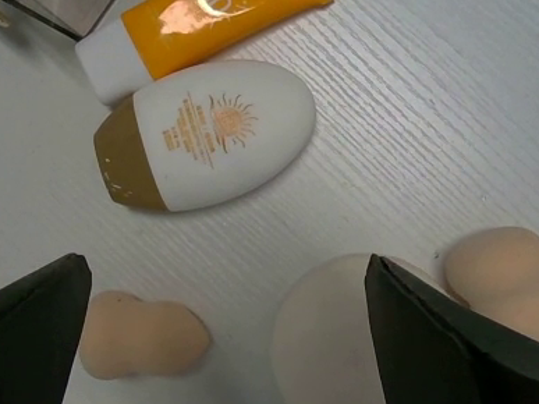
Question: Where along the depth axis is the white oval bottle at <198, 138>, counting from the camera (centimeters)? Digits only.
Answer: 23.4

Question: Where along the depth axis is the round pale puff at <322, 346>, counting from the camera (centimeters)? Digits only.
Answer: 25.1

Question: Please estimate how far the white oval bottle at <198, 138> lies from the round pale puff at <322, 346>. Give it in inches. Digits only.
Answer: 4.3

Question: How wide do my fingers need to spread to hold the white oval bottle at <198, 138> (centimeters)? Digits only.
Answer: 6.0

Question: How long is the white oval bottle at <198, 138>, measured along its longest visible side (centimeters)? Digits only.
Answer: 9.8

